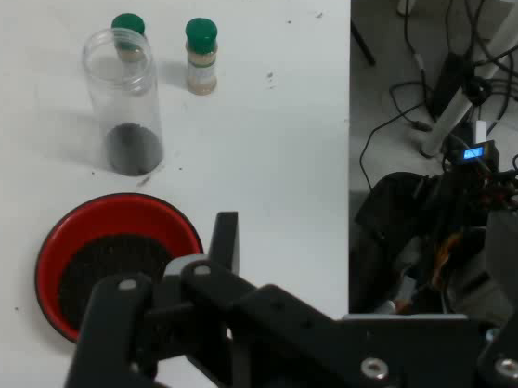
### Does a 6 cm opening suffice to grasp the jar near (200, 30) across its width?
Yes

